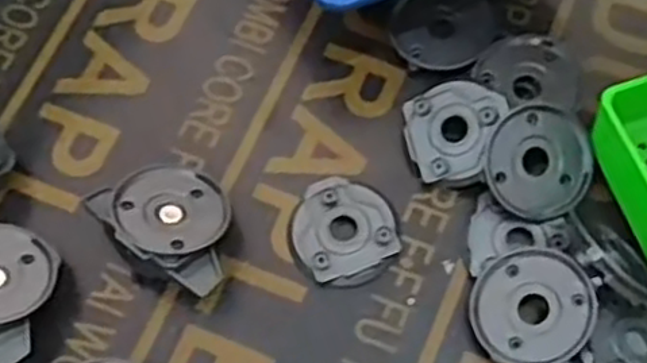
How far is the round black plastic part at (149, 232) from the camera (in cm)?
32.2
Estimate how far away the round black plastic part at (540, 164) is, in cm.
32.6
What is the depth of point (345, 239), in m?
0.328
